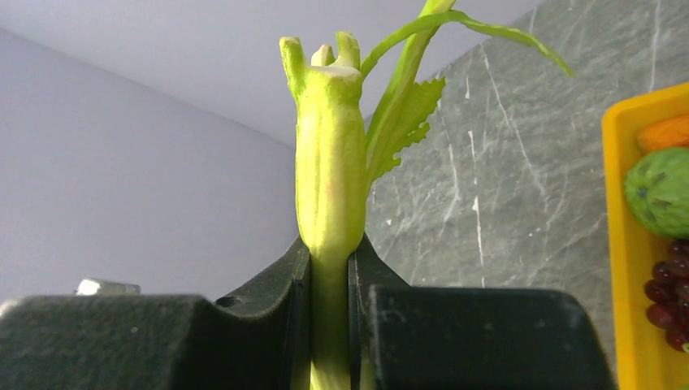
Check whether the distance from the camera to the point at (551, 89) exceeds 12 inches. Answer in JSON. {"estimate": true}
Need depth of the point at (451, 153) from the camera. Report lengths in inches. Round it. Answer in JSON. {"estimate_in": 22}
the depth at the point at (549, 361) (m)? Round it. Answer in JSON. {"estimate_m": 0.03}
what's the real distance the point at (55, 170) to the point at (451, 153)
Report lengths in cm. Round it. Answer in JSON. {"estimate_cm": 70}
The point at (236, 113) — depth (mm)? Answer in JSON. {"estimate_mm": 856}
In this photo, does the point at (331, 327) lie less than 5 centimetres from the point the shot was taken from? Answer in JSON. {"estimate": false}
